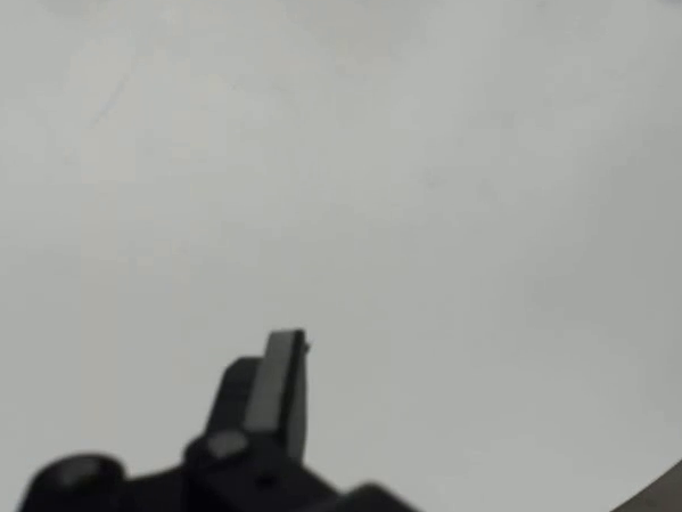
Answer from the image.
Q1. How far would I have to move to get from the point at <95, 404> to the point at <415, 336> in a straight line?
[A] 241 millimetres [B] 159 millimetres
A1. A

Q2. Which is nearest the camera out of the point at <218, 10> and the point at <130, 393>?
[A] the point at <218, 10> [B] the point at <130, 393>
A2. A

Q3. Compute the norm of the vector from the point at <130, 393> to the point at <218, 10>.
[A] 275 millimetres [B] 182 millimetres
A3. A

Q4. How far is it from the point at <85, 316> over to the point at <499, 484>?
[A] 92 millimetres [B] 163 millimetres [C] 52 millimetres [D] 288 millimetres
A4. D

